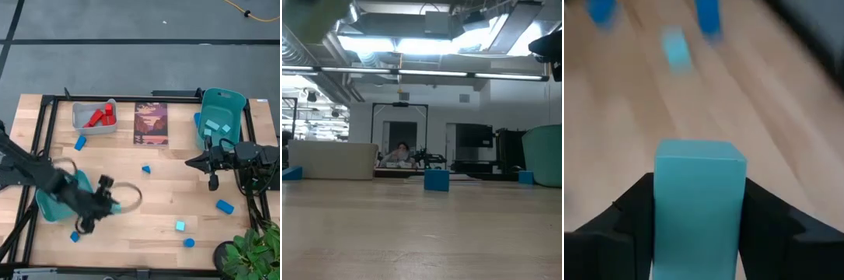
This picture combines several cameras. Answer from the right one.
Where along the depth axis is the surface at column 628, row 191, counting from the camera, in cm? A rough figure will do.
I'd estimate 8 cm.

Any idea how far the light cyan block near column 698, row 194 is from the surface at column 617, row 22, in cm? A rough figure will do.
Best guess: 40 cm.

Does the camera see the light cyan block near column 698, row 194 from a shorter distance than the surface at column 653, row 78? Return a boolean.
True

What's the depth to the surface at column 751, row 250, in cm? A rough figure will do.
The surface at column 751, row 250 sits about 8 cm away.

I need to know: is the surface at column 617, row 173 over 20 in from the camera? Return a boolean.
False

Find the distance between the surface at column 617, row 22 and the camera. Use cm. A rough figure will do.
The depth is 40 cm.

